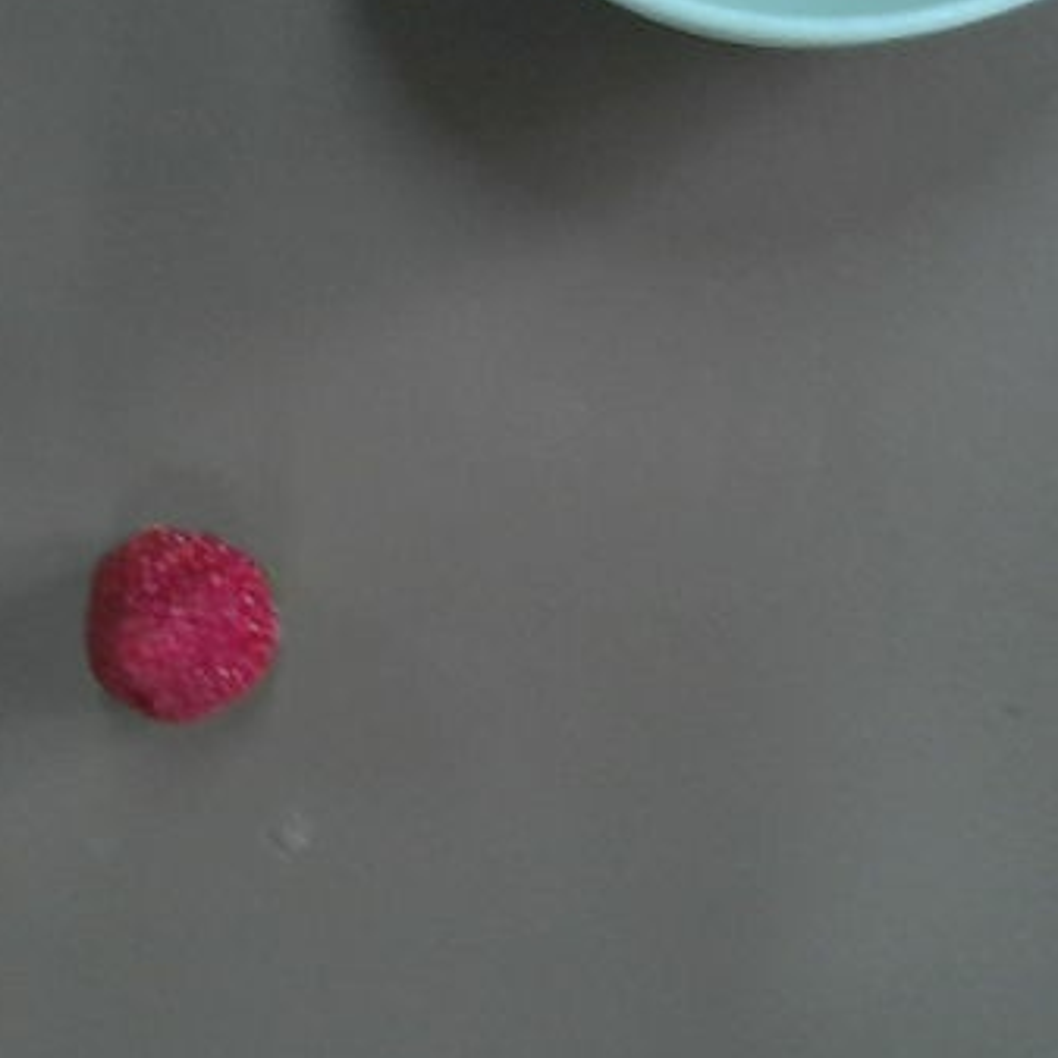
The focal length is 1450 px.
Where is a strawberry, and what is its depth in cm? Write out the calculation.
Position in the image: (183, 626)
Endpoints: (88, 610), (274, 641)
Size in pixels = sqrt((274 - 88)^2 + (641 - 610)^2) = 189 px
Actual size: about 3.1 cm
Depth = focal length * actual size / size in pixels = 1450 * 3.1 / 189 = 23.8 cm
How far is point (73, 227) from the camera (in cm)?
26.4
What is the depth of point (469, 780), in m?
0.254
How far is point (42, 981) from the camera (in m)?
0.261
